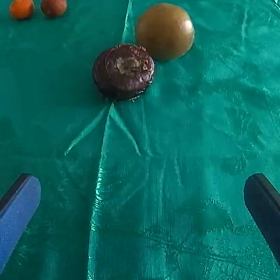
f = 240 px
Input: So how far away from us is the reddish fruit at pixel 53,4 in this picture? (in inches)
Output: 9.8 inches
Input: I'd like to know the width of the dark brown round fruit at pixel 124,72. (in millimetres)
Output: 43 millimetres
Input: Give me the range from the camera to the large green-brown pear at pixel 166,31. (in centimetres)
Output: 18.0 centimetres
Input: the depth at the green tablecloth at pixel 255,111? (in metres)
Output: 0.166 metres
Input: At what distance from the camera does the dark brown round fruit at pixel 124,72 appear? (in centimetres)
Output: 16.1 centimetres
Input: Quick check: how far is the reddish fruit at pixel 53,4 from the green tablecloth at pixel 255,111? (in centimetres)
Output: 23.6 centimetres
